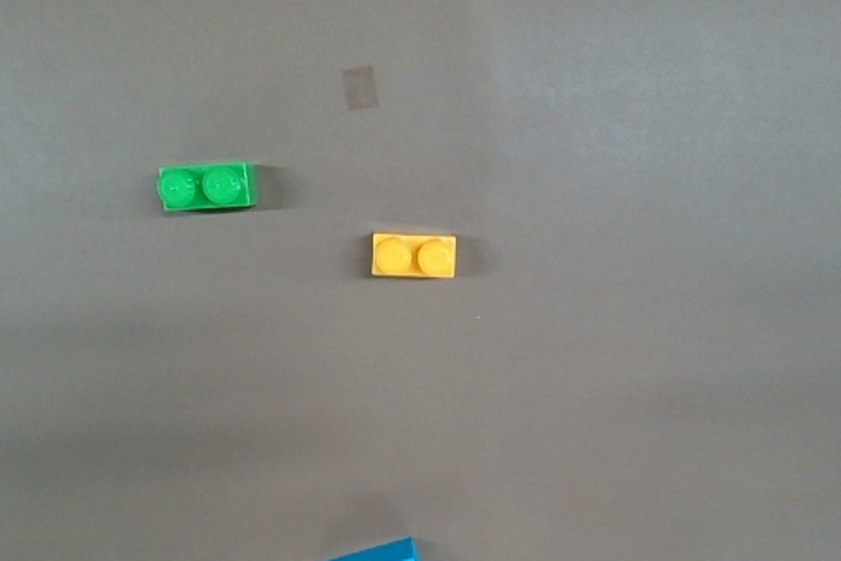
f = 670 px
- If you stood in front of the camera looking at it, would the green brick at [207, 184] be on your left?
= no
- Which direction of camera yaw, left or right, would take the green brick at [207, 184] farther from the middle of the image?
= right
